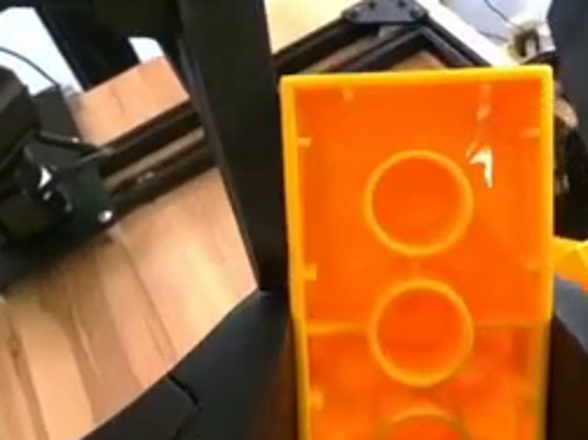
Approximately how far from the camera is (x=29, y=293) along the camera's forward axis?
616 millimetres

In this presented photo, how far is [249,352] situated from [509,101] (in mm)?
43

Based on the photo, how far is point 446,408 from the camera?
9.5 cm

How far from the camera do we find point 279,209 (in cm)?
10.9

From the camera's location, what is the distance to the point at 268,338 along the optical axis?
0.283 feet

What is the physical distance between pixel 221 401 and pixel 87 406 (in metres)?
0.495

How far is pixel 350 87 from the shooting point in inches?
3.71

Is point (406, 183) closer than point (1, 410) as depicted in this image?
Yes

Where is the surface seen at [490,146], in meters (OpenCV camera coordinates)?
(0.024, -0.009, 0.093)

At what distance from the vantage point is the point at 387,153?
9.5 centimetres

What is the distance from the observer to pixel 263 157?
0.361 feet

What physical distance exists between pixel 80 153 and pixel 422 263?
0.600 meters

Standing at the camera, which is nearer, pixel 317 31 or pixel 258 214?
pixel 258 214

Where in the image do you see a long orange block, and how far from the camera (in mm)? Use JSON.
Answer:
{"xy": [422, 340], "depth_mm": 95}

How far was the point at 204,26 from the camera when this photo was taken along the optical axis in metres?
0.111

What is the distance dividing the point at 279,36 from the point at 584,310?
67.1cm

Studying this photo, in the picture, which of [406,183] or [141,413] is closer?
[141,413]

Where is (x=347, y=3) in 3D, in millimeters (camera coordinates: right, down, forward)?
(54, -213, 737)
